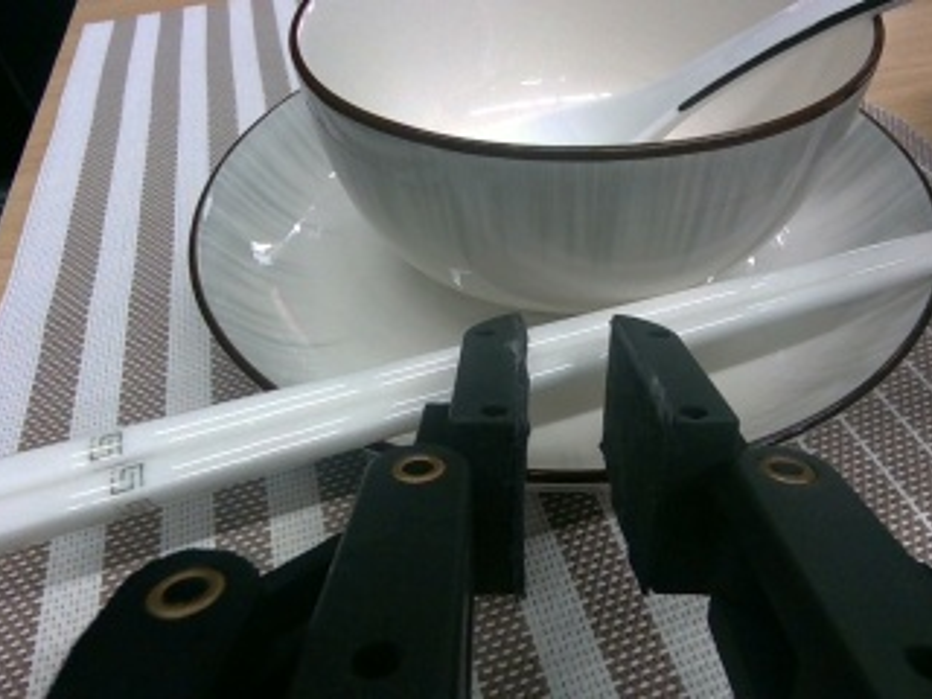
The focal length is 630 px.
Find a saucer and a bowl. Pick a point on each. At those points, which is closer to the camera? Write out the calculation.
Saucer: pixel (318, 310), depth: about 16.0 cm
Bowl: pixel (560, 228), depth: about 10.1 cm
Compare the depths: 10.1 < 16.0
Closer: bowl
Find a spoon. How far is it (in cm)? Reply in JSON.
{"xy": [633, 117], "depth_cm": 14.2}
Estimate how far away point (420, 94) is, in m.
0.16
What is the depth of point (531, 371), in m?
0.10
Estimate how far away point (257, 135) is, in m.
0.18
